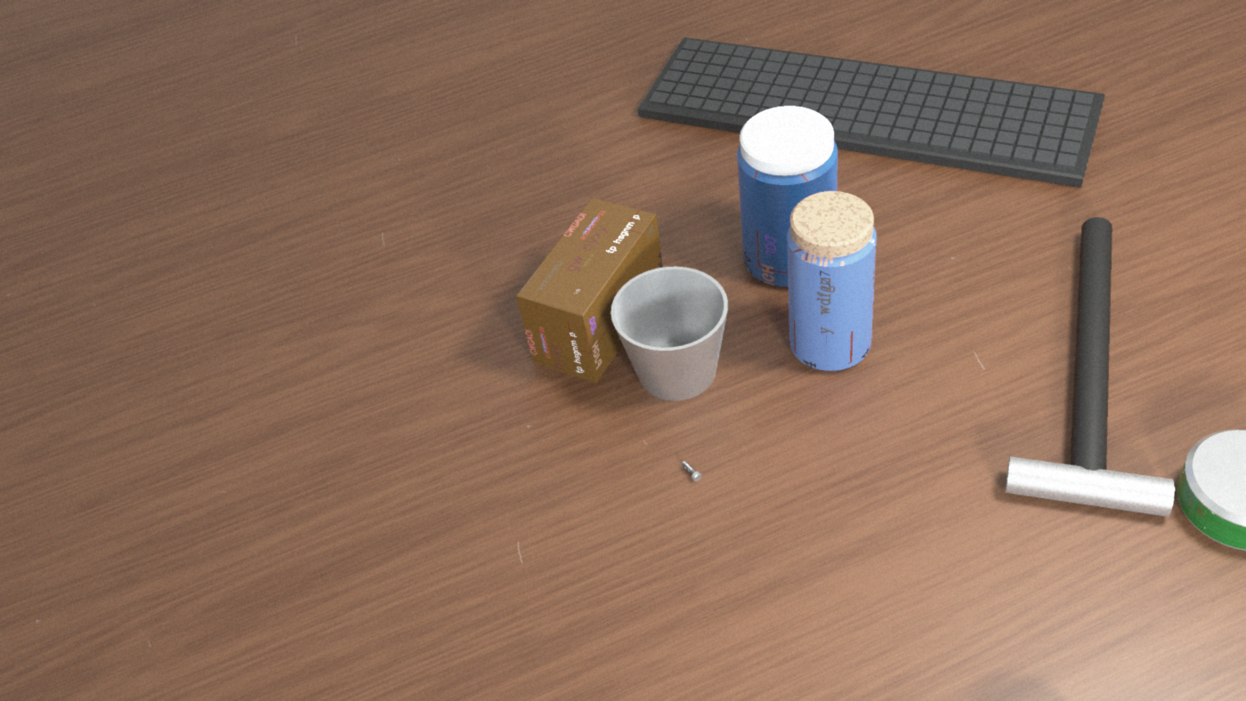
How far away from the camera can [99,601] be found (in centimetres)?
92.3

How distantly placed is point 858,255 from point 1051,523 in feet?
0.78

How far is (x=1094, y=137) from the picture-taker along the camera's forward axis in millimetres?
1137

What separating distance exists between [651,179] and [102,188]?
1.901 ft

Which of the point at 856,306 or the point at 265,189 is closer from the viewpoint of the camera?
the point at 856,306

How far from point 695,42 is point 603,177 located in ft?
0.71

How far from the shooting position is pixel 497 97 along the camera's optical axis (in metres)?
1.30

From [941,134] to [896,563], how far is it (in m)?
0.47

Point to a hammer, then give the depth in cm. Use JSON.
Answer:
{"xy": [1091, 406], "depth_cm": 90.7}

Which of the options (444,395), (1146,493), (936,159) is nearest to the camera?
(1146,493)

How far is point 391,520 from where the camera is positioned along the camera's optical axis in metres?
0.94

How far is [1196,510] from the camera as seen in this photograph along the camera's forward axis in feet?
2.77

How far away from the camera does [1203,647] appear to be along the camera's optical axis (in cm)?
79.7

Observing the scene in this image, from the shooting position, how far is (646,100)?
1247mm

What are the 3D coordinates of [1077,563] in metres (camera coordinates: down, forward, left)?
(0.148, 0.849, -0.316)

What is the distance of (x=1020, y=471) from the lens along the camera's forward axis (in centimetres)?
87.6

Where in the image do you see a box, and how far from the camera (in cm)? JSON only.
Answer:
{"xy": [586, 287], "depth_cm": 97.4}

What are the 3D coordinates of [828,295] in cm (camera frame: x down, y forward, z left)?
(-4.1, 92.3, -15.5)

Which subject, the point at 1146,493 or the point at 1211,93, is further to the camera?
the point at 1211,93
